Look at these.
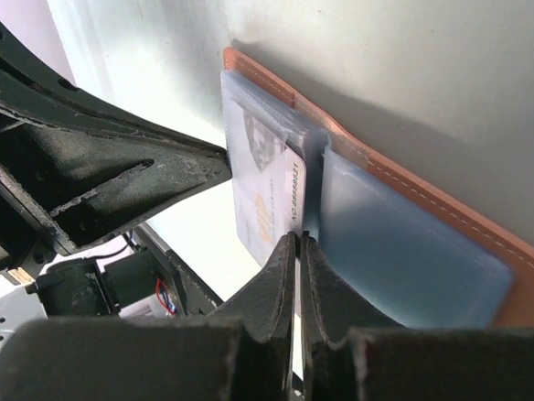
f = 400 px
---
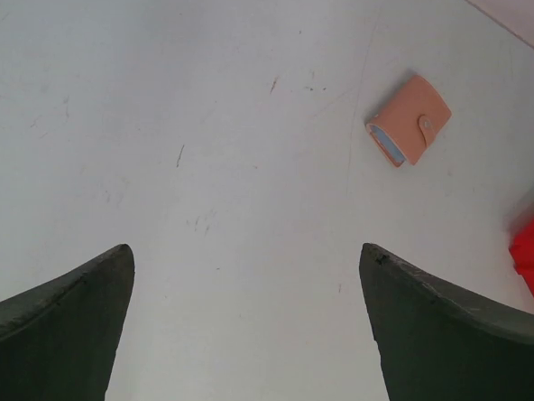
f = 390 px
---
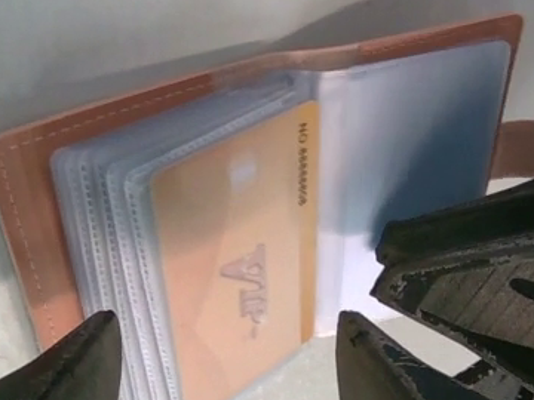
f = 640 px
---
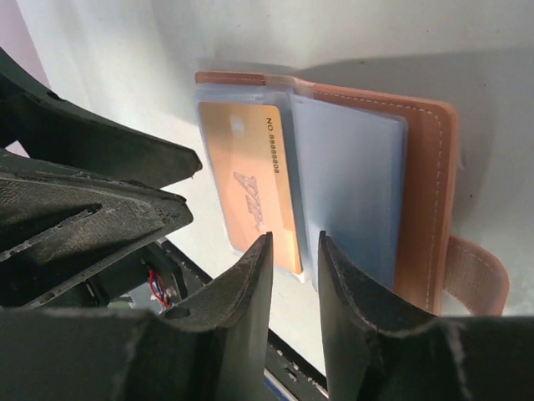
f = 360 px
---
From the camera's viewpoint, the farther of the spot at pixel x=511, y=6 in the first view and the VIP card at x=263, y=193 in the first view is the VIP card at x=263, y=193 in the first view.
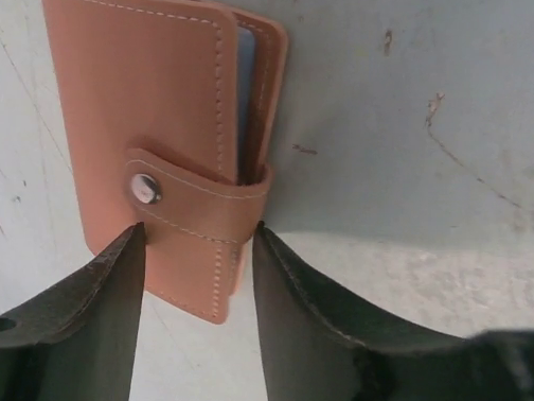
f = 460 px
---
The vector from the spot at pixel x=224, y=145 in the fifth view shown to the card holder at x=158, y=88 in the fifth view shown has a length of 2.2 cm.
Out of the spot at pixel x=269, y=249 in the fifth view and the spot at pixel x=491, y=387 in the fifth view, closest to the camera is the spot at pixel x=491, y=387 in the fifth view.
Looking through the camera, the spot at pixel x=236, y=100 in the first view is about 16.6 cm away.
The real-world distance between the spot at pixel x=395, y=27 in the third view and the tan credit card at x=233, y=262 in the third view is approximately 8.7 cm.
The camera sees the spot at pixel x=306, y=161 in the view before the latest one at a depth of 14.4 cm.
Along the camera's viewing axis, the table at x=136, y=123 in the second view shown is 38.8 cm out.
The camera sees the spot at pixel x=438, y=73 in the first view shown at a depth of 9.3 cm.
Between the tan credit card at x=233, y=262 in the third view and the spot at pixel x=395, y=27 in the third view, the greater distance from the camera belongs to the spot at pixel x=395, y=27 in the third view.
